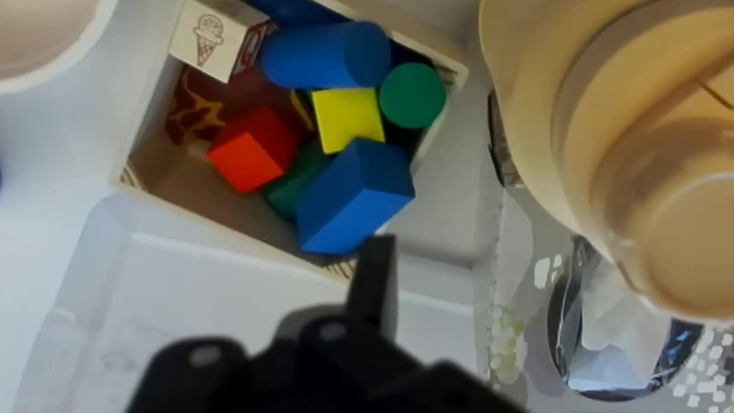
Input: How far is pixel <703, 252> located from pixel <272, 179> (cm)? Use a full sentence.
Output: A straight line from pixel <703, 252> to pixel <272, 179> would be 27 centimetres long.
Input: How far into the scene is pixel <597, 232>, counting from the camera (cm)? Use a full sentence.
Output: The estimated depth of pixel <597, 232> from the camera is 16 centimetres.
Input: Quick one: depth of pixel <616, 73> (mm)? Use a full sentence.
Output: Along the camera's viewing axis, pixel <616, 73> is 149 millimetres out.
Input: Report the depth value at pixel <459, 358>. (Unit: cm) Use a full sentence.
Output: The range from the camera to pixel <459, 358> is 42 centimetres.
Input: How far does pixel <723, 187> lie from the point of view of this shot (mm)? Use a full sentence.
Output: From where the picture was taken, pixel <723, 187> is about 132 millimetres away.
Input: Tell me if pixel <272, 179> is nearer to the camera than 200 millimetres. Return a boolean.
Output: False
